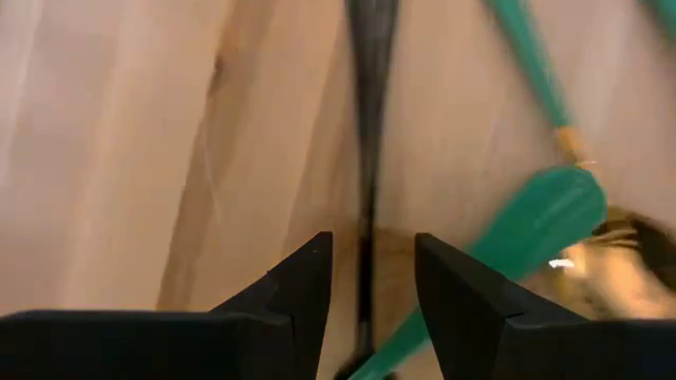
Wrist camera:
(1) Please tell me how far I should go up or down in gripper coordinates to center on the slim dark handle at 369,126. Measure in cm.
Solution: Up by 3.8cm
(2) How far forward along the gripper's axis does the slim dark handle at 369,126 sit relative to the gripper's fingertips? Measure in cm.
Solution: 1.6cm
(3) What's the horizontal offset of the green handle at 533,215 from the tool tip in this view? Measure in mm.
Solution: Right by 47mm
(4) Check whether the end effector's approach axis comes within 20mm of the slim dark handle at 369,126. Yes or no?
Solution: No
